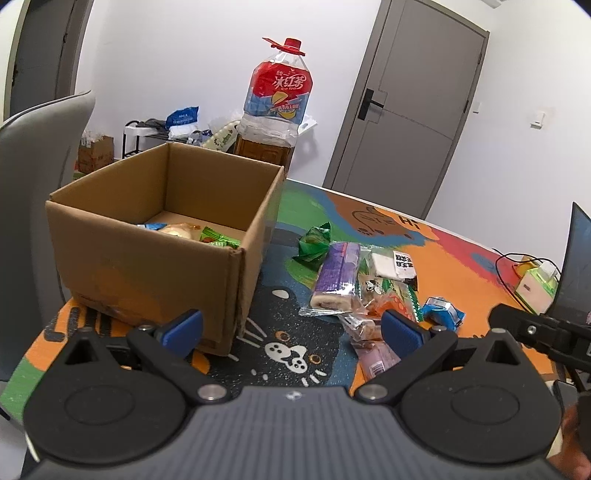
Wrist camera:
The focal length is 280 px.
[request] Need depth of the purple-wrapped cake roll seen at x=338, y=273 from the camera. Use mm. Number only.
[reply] 277
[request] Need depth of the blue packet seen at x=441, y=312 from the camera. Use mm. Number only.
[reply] 279
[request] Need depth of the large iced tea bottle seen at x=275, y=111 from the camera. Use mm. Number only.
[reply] 432
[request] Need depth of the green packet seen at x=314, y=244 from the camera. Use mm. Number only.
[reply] 322
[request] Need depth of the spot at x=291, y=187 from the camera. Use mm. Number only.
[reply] 563
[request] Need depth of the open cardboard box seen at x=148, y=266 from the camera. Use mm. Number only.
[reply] 144
